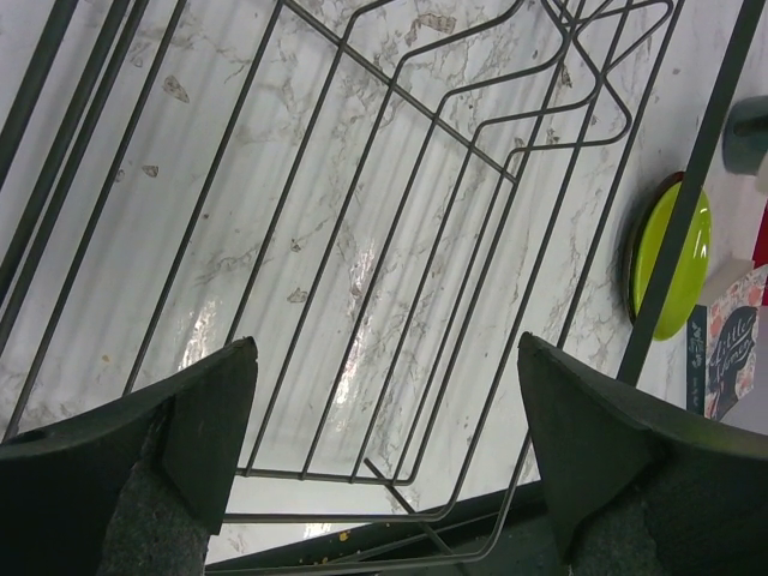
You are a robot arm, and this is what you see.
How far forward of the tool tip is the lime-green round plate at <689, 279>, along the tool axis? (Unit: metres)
about 0.229 m
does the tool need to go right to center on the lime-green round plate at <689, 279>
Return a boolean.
true
